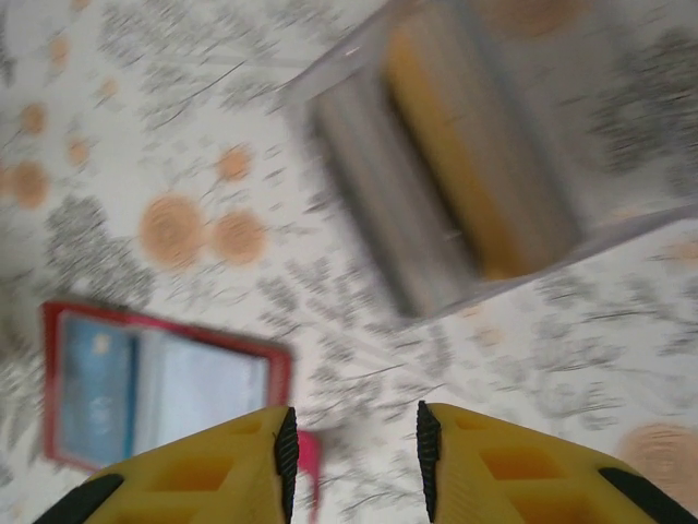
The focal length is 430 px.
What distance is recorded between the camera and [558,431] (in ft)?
0.617

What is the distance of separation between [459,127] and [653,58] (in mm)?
105

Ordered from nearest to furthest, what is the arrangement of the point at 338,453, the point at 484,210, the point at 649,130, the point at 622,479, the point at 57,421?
the point at 622,479 < the point at 484,210 < the point at 649,130 < the point at 338,453 < the point at 57,421

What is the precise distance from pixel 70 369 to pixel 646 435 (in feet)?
0.988

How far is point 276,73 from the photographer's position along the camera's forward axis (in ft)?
0.686

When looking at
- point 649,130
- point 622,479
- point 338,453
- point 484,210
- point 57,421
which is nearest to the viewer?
point 622,479

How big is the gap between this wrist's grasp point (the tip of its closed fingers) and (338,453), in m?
0.140

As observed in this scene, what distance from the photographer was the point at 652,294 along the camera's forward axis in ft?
0.570

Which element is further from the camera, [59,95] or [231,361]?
[59,95]

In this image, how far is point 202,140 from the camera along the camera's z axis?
22.3 centimetres

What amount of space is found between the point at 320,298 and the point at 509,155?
0.396ft

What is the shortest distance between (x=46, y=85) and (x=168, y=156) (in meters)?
0.095

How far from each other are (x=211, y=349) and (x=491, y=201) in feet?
0.540

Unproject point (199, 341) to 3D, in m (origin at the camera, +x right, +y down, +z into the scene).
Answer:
(-0.083, 0.043, 0.229)

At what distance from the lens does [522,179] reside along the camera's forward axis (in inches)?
4.78

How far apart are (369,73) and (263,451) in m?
0.120

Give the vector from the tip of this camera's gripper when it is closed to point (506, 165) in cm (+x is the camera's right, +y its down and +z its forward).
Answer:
(4.3, -6.3, 2.9)

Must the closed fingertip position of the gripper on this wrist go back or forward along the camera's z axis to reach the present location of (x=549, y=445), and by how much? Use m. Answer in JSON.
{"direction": "back", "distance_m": 0.024}

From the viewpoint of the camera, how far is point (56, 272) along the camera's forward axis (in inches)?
10.20

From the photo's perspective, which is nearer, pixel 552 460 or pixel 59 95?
pixel 552 460

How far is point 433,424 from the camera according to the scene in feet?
0.261

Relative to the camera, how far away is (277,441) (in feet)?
0.252

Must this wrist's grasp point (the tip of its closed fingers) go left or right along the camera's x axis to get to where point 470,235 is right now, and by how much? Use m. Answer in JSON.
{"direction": "right", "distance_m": 0.036}

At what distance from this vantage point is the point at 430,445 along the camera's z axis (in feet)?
0.273

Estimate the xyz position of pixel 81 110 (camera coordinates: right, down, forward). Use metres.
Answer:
(-0.156, -0.087, 0.243)

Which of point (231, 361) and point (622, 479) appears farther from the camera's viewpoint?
point (231, 361)

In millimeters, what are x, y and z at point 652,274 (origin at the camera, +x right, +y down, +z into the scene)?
(123, 5, 173)
